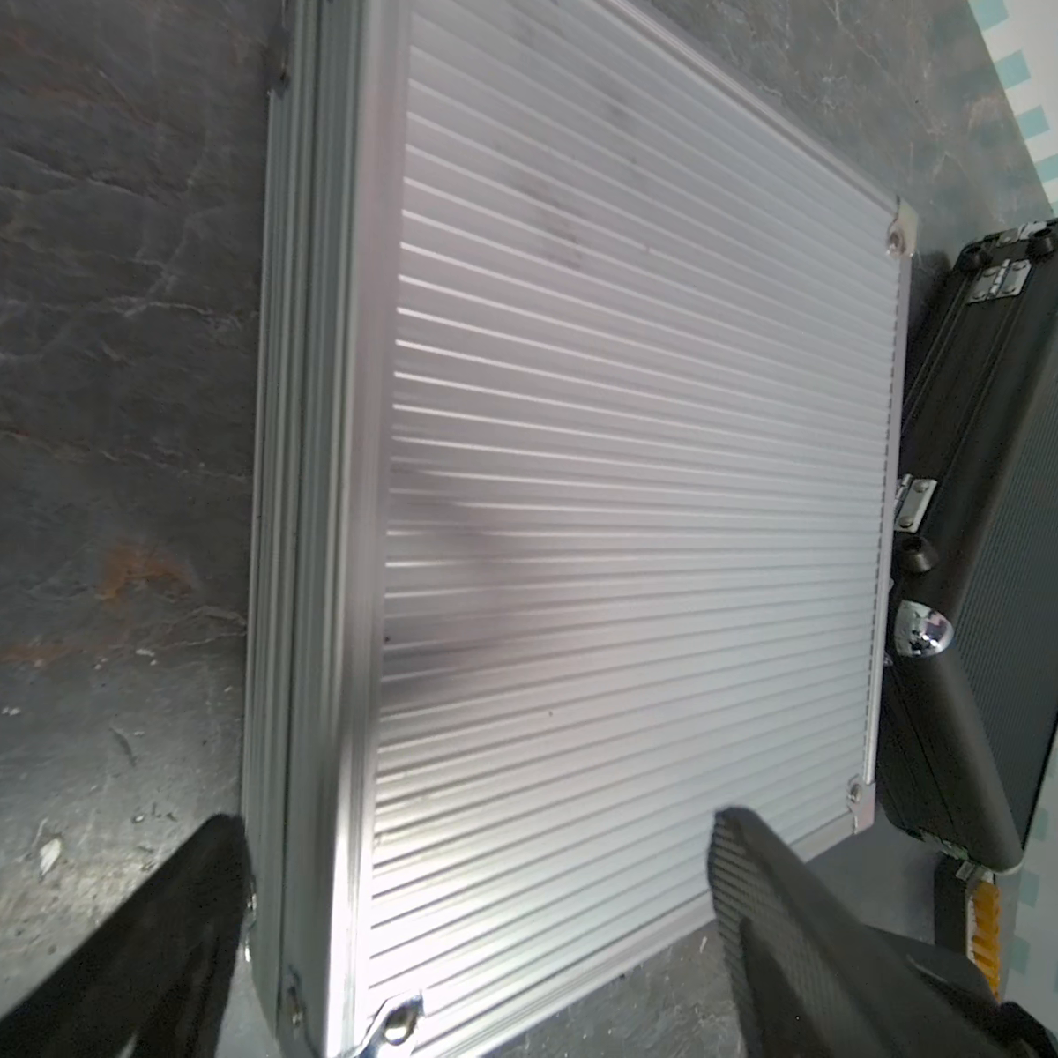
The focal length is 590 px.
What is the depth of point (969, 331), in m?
0.325
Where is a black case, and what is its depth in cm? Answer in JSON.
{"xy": [1013, 549], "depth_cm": 27.4}
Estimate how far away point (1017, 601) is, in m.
0.283
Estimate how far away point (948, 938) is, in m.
0.425
